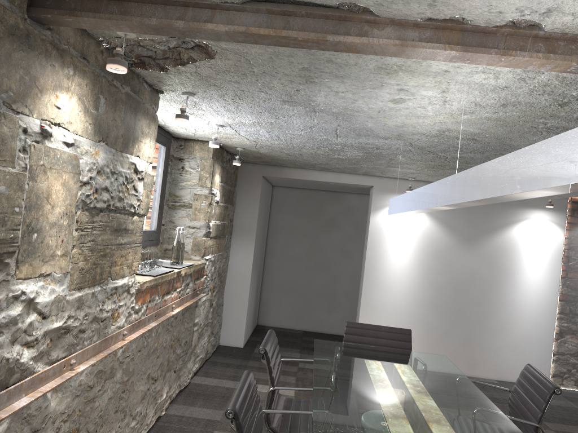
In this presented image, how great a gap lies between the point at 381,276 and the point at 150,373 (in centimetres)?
316

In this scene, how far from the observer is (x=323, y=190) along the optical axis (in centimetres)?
715

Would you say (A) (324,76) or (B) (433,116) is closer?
(A) (324,76)

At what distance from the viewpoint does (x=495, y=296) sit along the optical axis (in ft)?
18.6

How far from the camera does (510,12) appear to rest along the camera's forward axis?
1.41 metres

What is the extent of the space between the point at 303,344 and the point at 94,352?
14.0 feet

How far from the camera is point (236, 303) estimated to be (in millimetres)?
5816

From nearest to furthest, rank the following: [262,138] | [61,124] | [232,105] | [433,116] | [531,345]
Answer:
[61,124] → [433,116] → [232,105] → [262,138] → [531,345]

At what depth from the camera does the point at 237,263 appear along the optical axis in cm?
583

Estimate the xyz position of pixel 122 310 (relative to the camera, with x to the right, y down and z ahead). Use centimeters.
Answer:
(-87, 49, 262)

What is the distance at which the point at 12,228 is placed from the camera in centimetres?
160

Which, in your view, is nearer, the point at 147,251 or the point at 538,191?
the point at 538,191

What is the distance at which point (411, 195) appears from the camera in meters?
2.66

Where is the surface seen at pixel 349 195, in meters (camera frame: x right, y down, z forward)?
(0.86, -0.29, 7.13)

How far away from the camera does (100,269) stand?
7.60ft

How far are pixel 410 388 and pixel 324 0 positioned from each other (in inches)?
77.6

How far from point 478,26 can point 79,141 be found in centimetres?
152

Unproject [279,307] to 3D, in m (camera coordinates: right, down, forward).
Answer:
(-0.13, 1.30, 7.15)

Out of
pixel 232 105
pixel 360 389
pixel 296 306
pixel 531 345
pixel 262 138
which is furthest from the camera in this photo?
pixel 296 306

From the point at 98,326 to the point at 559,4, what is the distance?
2183 mm

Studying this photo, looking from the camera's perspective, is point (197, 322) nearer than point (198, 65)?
No

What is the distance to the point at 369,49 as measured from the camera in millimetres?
1574

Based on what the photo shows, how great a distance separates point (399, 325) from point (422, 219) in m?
1.24
